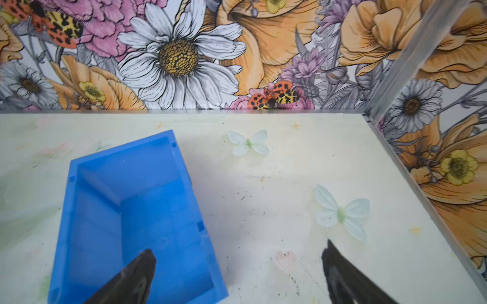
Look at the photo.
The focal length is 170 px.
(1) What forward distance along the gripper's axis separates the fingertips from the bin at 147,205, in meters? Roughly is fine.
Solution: 0.20 m
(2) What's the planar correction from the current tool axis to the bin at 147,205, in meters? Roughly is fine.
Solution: left by 0.17 m / down by 0.13 m
